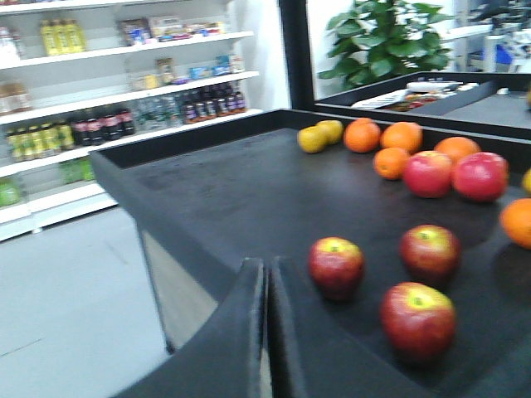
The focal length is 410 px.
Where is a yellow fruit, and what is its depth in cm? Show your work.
Pixel: (333, 128)
Edge pixels: (326, 120), (340, 141)
Size in pixels = √((340 − 326)² + (141 − 120)²) = 25 px
True size ≈ 7.7 cm
Depth = focal length × true size / size in pixels = 410 × 7.7 / 25 = 126.3 cm
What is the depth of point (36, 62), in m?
2.556
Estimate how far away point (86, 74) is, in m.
2.971
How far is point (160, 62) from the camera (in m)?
3.180
